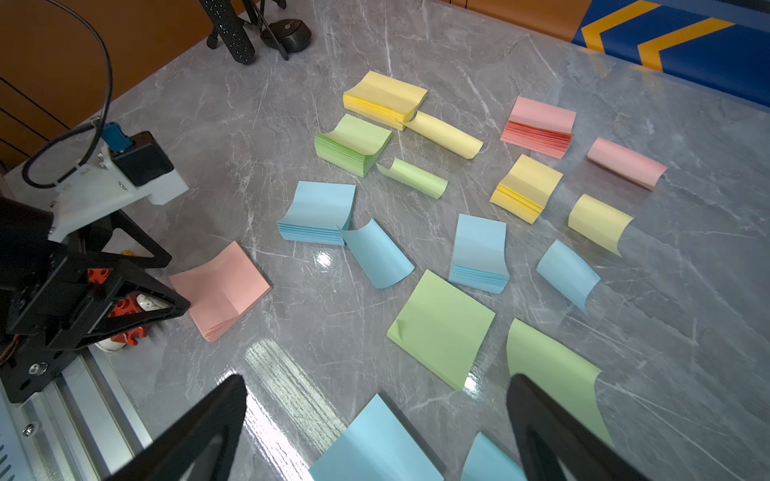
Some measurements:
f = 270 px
The horizontal direction the curled green page located at [404, 172] must move in the image to reach the curled pink page located at [637, 167] is right.
best vertical move in the frame to get closer to the curled pink page located at [637, 167]: up
